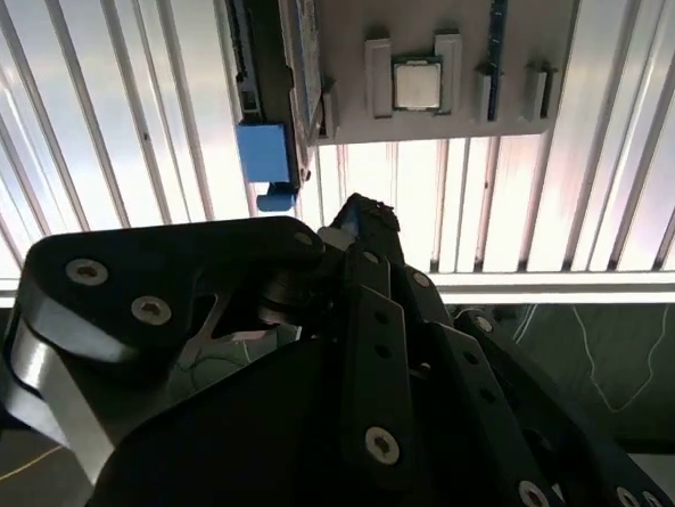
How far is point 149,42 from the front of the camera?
0.325 m

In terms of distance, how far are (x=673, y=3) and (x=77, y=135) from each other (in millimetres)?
446

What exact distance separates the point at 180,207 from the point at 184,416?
1.178 ft

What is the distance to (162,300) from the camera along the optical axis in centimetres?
7.5

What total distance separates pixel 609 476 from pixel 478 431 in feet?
0.096

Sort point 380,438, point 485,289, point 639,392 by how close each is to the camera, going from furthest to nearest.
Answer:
point 639,392 → point 485,289 → point 380,438

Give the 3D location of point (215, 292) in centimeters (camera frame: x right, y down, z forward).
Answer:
(-2.6, 0.8, 9.5)

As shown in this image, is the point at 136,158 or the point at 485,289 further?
the point at 485,289

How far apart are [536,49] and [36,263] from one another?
13.08 inches

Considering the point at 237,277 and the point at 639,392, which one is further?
the point at 639,392

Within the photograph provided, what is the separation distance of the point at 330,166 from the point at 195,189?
11.9 centimetres

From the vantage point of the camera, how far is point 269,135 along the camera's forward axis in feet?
0.634

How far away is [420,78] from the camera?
0.312 m

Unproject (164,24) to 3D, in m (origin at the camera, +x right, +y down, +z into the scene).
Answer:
(-0.123, -0.163, 0.319)

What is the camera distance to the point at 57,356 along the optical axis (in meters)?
0.069

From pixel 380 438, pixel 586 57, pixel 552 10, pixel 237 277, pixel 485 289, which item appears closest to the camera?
pixel 380 438

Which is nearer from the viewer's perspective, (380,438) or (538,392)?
(380,438)

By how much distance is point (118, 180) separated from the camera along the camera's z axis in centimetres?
38.5

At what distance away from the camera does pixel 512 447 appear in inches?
2.91

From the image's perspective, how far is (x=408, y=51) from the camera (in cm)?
31.1

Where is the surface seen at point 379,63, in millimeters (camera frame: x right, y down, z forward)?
(29, -131, 309)

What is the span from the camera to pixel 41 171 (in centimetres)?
38.5
